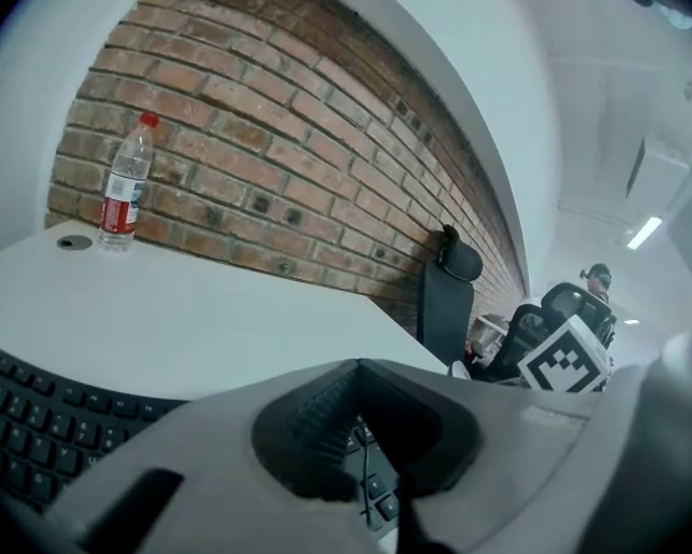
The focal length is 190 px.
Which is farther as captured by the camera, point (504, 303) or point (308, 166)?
point (504, 303)

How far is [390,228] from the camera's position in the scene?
557mm

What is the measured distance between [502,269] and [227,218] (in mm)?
1893

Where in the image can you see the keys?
[25, 435]

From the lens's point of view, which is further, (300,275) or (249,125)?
(300,275)

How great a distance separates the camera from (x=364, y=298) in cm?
59.2

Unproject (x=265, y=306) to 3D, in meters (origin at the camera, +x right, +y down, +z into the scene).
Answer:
(-0.137, 0.051, 0.306)

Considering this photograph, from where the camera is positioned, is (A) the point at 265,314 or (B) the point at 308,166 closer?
(A) the point at 265,314

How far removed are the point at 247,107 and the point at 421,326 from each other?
67.7 cm

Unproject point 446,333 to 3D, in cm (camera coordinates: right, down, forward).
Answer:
(35.2, 20.0, 60.3)

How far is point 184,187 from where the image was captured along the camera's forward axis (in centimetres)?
27.5

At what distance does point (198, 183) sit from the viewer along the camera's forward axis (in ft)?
0.935

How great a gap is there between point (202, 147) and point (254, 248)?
233 millimetres

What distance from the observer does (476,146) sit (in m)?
0.517

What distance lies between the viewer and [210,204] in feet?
1.028

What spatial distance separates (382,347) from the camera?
1.135 feet

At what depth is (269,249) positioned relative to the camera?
1.347 ft

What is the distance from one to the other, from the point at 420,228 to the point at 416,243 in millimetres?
55
